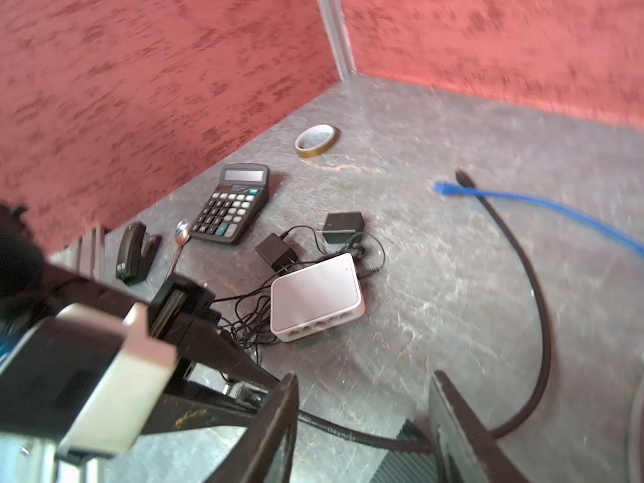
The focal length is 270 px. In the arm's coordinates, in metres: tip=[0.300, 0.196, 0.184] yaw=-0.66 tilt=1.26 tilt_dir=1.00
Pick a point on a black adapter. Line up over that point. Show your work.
Black adapter: pixel (274, 250)
Where the gripper would land: (410, 455)
Offset right in the image ≈ -0.155 m
Offset up in the image ≈ 0.216 m
Image right, in the arm's axes = (cos(yaw), sin(yaw)) = (cos(-0.66), sin(-0.66)) = (0.790, -0.613)
Image up, in the arm's axes = (-sin(yaw), cos(yaw)) = (0.613, 0.790)
Move = offset right × image right + offset up × image up = -0.155 × (0.790, -0.613) + 0.216 × (0.613, 0.790) = (0.010, 0.266) m
Target = tip + move = (0.300, 0.196) + (0.010, 0.266) = (0.310, 0.462) m
Length of the move = √(0.010² + 0.266²) = 0.266 m
Lined up to begin with (within 0.02 m)? 0.266 ≥ 0.02, so no
